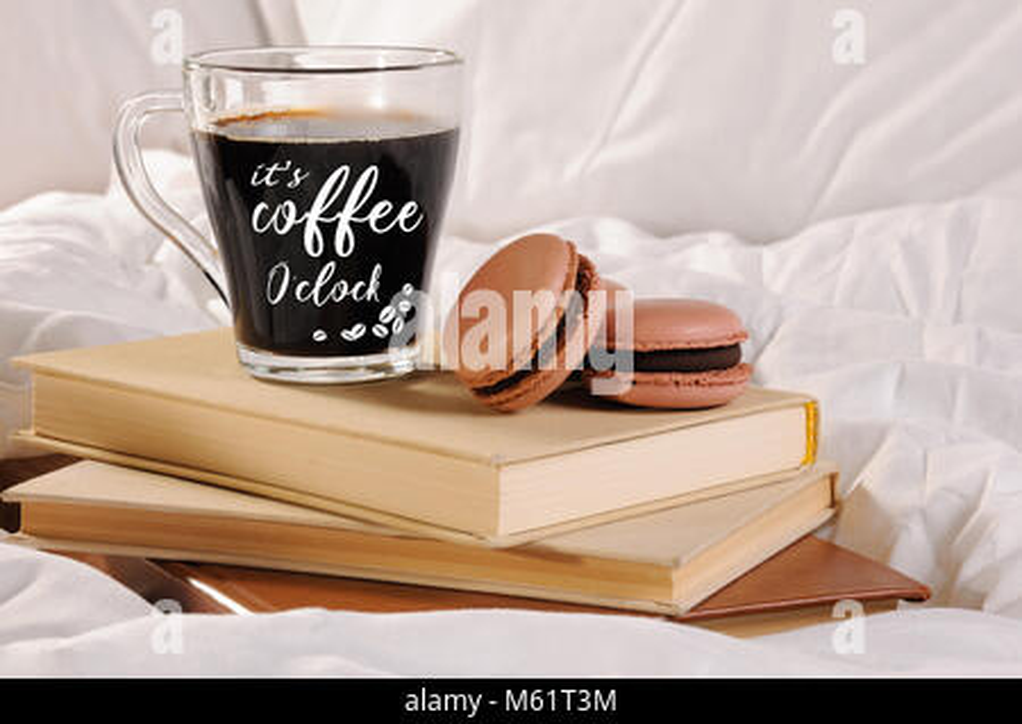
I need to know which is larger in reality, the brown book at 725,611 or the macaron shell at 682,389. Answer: The brown book
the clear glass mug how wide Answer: Around 9.6 cm
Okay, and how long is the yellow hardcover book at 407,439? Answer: Around 22.8 cm
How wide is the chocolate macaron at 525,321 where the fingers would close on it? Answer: Around 5.3 cm
